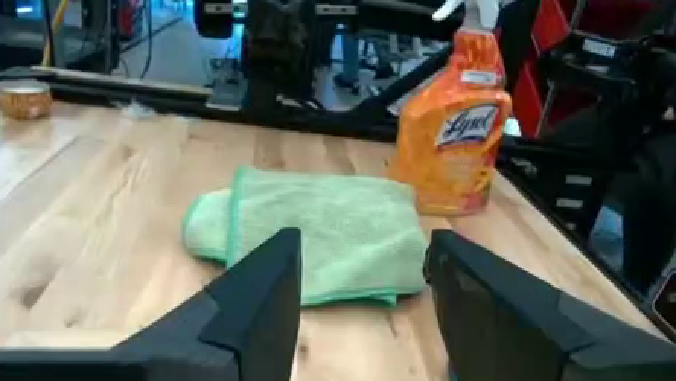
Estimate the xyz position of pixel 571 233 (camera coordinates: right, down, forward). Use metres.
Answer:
(0.277, 0.051, 0.593)

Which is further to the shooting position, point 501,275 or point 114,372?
point 501,275

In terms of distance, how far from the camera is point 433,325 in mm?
397

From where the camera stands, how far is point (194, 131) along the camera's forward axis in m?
0.69

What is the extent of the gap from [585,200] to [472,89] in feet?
1.53

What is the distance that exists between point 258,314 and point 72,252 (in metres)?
0.39

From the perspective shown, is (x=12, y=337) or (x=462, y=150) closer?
(x=12, y=337)

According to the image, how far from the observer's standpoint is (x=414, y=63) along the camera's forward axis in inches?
31.54

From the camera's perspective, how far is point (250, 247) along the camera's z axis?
0.40m

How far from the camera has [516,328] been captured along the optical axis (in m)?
0.07

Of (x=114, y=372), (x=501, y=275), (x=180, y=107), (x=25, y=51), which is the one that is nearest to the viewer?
(x=114, y=372)

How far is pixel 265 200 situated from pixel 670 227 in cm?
159.0

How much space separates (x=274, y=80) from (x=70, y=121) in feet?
0.95

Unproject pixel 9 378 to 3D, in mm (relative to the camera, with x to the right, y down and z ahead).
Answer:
(-23, 13, 34)

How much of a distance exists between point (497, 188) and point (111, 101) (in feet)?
1.90

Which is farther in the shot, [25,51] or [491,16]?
[25,51]

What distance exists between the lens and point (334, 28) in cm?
60.2

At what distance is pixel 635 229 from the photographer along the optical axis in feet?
5.53

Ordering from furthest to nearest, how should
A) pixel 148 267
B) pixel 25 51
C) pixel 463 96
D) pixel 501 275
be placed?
pixel 25 51
pixel 463 96
pixel 148 267
pixel 501 275

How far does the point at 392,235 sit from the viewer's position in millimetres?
428

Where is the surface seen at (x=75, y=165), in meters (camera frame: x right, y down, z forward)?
(-0.292, -0.028, 0.538)

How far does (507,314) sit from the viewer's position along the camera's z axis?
0.07 m

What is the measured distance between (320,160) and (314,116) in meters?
0.13
